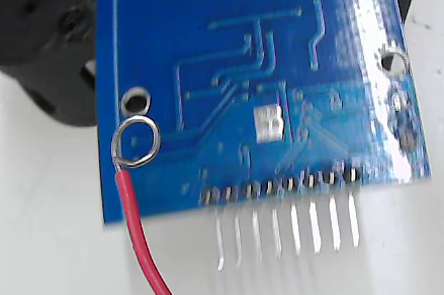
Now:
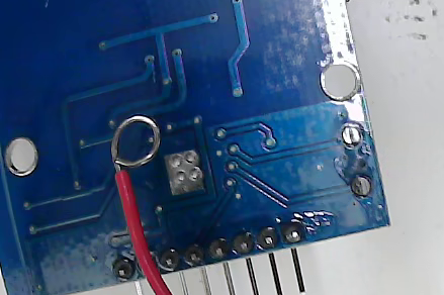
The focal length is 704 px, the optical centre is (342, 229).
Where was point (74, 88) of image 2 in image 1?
[185, 54]
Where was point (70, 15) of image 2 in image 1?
[186, 3]
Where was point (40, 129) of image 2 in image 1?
[154, 83]
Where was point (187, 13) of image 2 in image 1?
[278, 8]
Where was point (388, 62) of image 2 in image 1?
[439, 106]
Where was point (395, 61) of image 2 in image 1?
out of view
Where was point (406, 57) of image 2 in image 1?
out of view
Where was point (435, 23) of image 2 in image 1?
out of view
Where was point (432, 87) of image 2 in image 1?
out of view
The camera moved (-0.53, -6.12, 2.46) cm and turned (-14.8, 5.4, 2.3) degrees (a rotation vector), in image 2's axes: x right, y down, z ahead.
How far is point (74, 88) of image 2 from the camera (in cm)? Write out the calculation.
In image 1: (185, 54)
Lens distortion: too large to triangulate
Depth by eye ≈ 13.7 cm
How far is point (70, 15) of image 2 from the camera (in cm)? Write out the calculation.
In image 1: (186, 3)
Lens distortion: too large to triangulate
Depth by eye ≈ 13.4 cm
